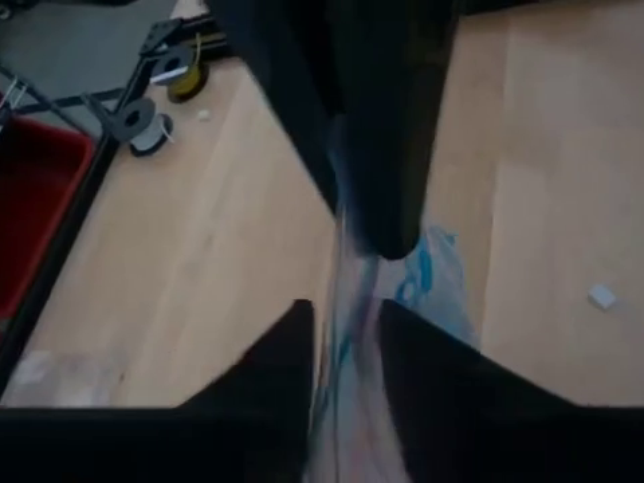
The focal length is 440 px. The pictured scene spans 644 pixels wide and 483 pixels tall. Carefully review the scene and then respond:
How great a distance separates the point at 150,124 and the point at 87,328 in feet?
0.81

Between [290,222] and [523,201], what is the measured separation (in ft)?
0.65

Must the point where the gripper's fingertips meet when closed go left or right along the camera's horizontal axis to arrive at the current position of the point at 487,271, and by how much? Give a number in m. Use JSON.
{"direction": "right", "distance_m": 0.113}

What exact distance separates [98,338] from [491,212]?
391 mm

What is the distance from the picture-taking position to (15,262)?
1.19 metres

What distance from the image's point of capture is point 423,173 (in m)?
0.08

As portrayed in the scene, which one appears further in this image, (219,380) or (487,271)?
(487,271)

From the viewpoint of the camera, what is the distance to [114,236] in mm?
495

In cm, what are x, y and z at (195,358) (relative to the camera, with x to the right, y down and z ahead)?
(-11.2, 10.4, 38.1)

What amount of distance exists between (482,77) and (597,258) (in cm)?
19.5

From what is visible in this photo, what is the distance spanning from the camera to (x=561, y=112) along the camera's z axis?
352mm

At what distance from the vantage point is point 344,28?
6.6cm

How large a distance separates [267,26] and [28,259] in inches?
54.94

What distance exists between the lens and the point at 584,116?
343 millimetres

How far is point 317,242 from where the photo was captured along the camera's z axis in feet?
1.27

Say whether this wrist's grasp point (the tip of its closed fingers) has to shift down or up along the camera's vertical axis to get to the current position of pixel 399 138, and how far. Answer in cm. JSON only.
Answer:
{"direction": "up", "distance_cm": 3.7}

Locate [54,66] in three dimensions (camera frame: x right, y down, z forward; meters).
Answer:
(-1.594, -1.043, 2.533)

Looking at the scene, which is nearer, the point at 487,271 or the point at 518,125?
the point at 487,271

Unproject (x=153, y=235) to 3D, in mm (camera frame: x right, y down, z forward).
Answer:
(-185, -7, 471)

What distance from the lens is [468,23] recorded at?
43.2cm

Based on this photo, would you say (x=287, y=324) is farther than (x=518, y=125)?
No

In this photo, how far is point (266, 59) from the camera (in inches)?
2.94

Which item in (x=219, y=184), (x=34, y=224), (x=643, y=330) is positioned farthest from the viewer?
(x=34, y=224)

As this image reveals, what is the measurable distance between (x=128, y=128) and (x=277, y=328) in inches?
20.43

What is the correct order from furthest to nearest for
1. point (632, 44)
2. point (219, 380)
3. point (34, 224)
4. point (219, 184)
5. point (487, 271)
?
point (34, 224), point (219, 184), point (632, 44), point (487, 271), point (219, 380)

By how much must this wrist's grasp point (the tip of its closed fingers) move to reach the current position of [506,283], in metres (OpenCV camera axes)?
(0.123, 0.010, 0.200)

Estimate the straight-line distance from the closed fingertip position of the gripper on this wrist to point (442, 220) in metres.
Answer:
0.26
